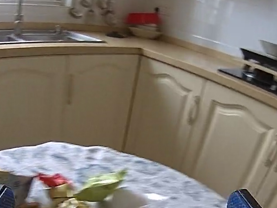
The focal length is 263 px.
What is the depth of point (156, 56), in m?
1.23
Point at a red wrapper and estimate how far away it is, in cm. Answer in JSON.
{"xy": [54, 179], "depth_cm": 34.6}
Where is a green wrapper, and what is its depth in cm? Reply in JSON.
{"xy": [101, 185], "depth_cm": 33.8}
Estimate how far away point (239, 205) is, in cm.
10.2
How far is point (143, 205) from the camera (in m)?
0.34
